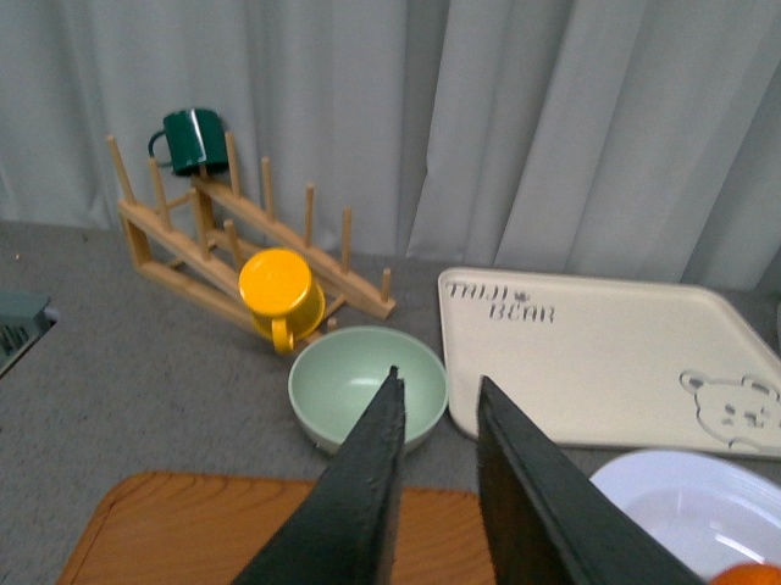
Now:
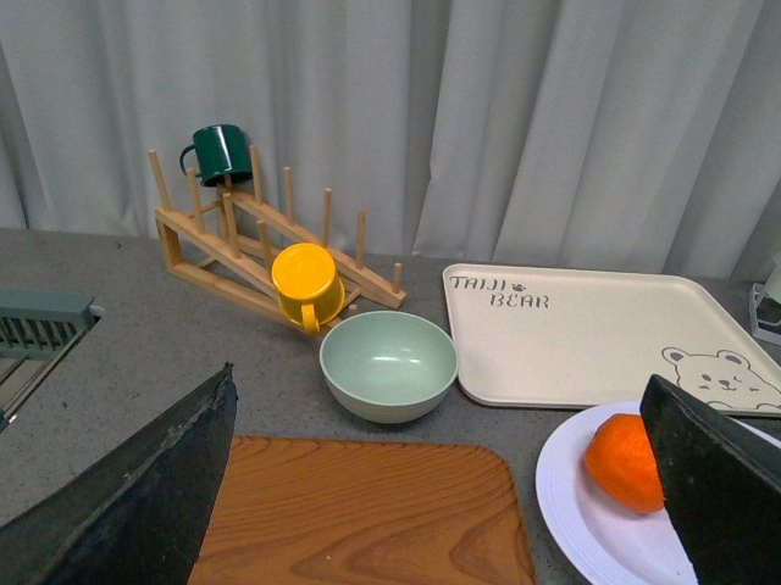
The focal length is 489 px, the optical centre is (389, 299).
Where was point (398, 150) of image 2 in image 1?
[391, 141]
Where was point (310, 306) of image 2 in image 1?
[282, 321]
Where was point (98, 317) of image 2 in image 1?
[53, 322]
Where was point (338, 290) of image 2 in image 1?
[317, 300]
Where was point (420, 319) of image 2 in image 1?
[406, 339]
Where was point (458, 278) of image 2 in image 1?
[455, 285]
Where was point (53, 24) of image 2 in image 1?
out of view
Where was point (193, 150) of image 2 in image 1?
[163, 136]
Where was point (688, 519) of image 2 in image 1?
on the gripper
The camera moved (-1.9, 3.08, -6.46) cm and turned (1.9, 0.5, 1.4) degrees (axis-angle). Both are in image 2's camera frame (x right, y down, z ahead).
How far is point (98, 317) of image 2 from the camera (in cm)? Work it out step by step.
Same point in image 1: (53, 322)
Lens distortion: small
Without the rotation = (53, 322) rotated by (-1.9, -0.5, -1.4) degrees = (47, 347)
Parallax in x = 47 - 98 = -51 px
Pixels from centre = 47 - 389 = -342 px
Depth = (focal length × move right - pixels from centre × move ahead) / parallax = (489 × (-1.9) - (-342) × (-6.46)) / (-51) = (-929.1 - 2209.32) / (-51) = -3138.42 / (-51) = 61.5 cm
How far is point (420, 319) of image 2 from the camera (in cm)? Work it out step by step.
Same point in image 1: (406, 339)
Lens distortion: small
Without the rotation = (406, 339) rotated by (-1.9, -0.5, -1.4) degrees = (403, 355)
Parallax in y = 355 - 319 = 36 px
Pixels from centre = 355 - 299 = 56 px
Depth = (focal length × move down - pixels from centre × move ahead) / parallax = (489 × 3.08 - 56 × (-6.46)) / 36 = (1506.12 - (-361.76)) / 36 = 1867.88 / 36 = 51.9 cm
